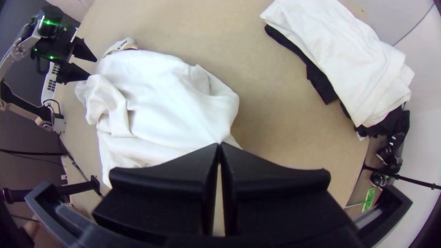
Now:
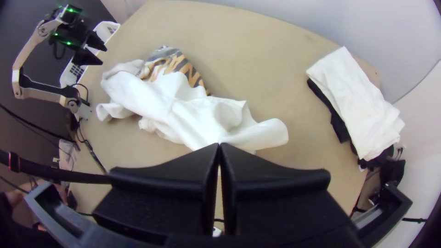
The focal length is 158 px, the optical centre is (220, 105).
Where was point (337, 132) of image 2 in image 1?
[318, 90]
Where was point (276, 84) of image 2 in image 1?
[224, 41]
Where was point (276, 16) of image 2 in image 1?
out of view
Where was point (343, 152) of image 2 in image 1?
[332, 117]
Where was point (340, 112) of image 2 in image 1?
[317, 62]
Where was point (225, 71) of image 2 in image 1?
[163, 42]
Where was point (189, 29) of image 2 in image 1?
[129, 9]
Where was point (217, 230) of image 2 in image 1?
hidden
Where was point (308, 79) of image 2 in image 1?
[265, 25]
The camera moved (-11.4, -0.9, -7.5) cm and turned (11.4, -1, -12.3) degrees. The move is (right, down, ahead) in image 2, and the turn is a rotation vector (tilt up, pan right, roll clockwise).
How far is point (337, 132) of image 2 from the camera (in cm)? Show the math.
Match in image 1: (318, 90)
Lens distortion: too large to triangulate
Depth ≈ 30.8 cm
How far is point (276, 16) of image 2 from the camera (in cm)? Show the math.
Match in image 1: out of view, so can't triangulate
Depth ≈ 53.9 cm
